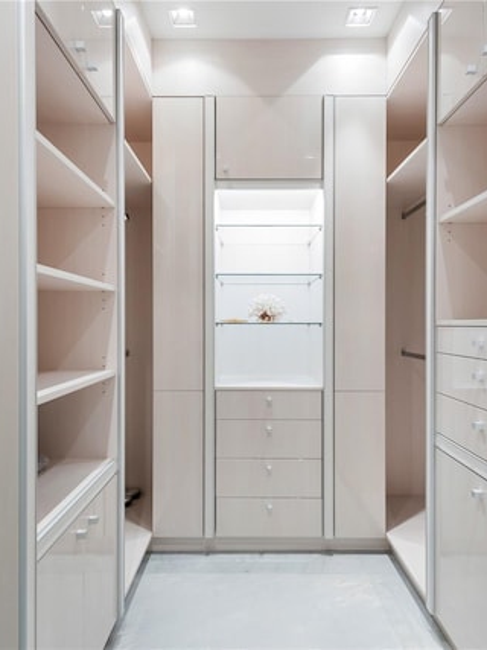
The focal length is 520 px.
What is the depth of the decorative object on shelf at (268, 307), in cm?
288.1
